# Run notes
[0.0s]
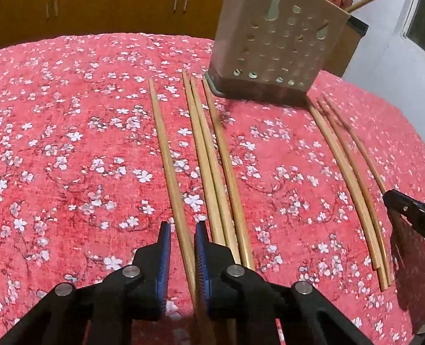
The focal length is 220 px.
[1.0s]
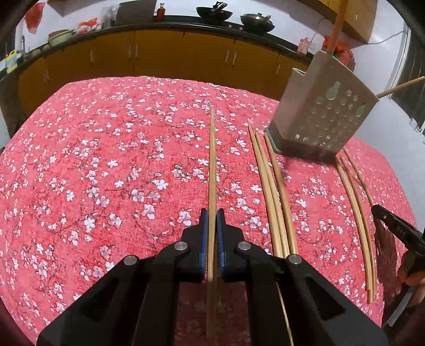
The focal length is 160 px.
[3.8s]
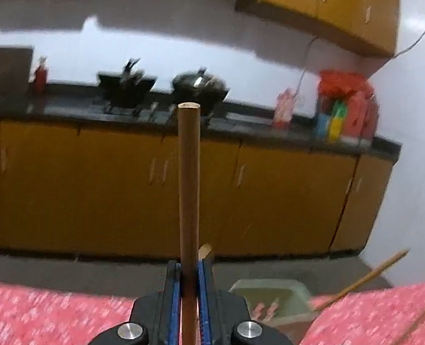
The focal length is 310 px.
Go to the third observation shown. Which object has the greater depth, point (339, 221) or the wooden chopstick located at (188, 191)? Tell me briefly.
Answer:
Point (339, 221), I'd say.
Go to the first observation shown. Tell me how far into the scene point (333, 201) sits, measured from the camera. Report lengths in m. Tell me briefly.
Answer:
Approximately 0.179 meters.
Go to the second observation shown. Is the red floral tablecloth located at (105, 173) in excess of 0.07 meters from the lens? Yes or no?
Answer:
yes
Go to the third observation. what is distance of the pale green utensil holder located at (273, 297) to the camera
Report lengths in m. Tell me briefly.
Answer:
It's roughly 0.342 meters from the lens.
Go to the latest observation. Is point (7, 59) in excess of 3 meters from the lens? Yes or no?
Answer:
no
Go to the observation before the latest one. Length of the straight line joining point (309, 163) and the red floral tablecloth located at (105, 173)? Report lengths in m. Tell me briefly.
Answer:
~0.251 meters
